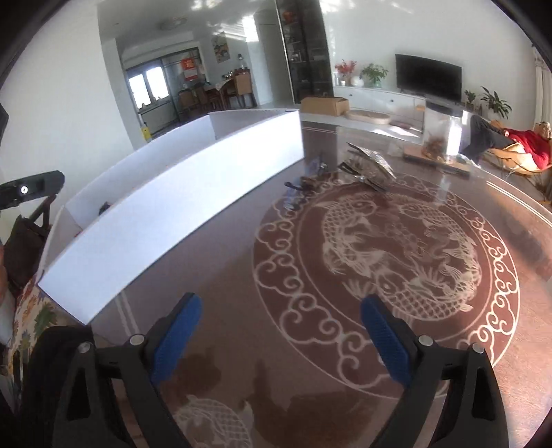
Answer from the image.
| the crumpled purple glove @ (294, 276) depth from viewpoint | no crumpled purple glove in view |
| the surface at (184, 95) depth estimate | 3761 mm |
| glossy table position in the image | (431, 207) |
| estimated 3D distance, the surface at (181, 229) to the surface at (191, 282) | 83 mm |
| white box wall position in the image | (166, 220) |
